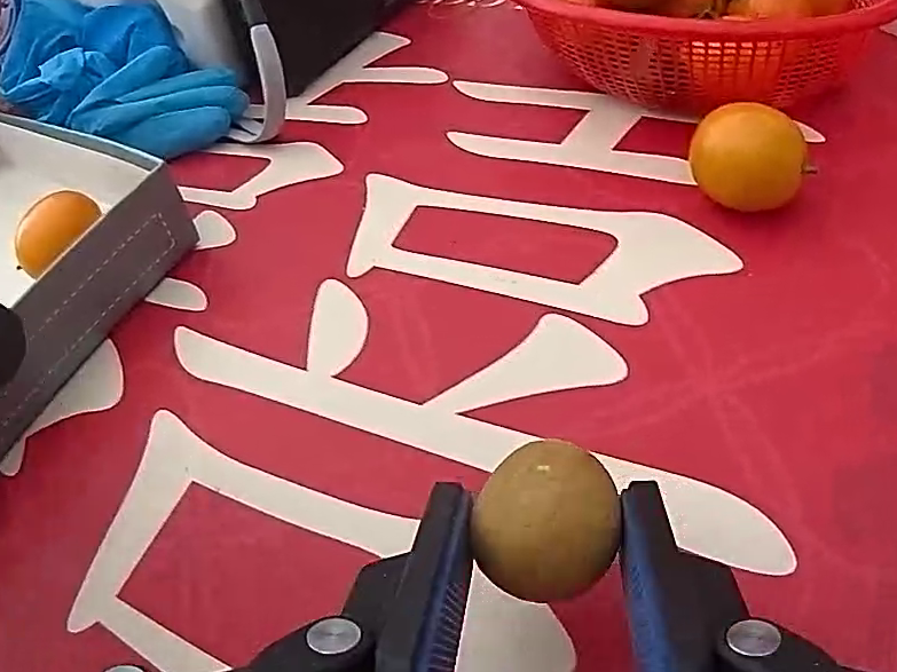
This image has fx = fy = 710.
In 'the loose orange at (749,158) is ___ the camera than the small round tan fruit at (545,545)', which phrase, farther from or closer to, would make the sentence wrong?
closer to
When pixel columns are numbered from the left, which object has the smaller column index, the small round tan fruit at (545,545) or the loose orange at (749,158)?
the small round tan fruit
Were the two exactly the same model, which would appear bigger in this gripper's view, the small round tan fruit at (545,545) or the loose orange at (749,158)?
the small round tan fruit
